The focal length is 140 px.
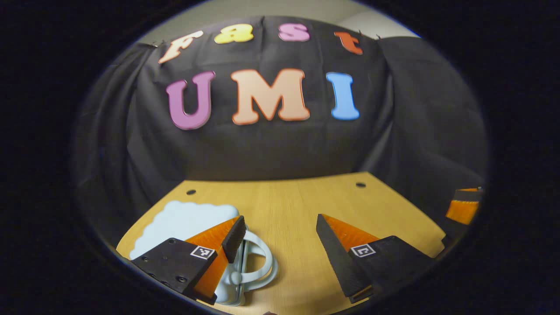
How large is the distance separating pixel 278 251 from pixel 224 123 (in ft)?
1.968

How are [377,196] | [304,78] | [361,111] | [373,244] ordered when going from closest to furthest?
1. [373,244]
2. [377,196]
3. [304,78]
4. [361,111]

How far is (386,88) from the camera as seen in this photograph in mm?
587

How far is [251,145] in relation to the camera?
639mm

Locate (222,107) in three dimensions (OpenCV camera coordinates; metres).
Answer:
(-0.259, -0.272, 0.556)

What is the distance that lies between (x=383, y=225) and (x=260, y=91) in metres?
0.757

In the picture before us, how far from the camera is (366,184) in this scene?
1.836 ft

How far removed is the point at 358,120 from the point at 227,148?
0.697 meters

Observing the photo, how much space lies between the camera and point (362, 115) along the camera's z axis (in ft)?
2.091

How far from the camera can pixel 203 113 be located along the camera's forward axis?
21.43 inches

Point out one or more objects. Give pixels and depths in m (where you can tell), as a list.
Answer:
- pale blue suitcase [181, 218]
- wooden table [302, 201]: 0.515 m

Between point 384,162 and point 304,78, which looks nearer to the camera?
point 304,78

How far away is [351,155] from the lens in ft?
2.344

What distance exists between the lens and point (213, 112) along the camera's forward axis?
55.7 centimetres

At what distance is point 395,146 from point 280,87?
771 mm

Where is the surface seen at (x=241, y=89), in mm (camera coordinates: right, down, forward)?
(-168, -363, 534)

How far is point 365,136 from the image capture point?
0.682m

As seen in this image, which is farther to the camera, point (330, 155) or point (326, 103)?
point (330, 155)
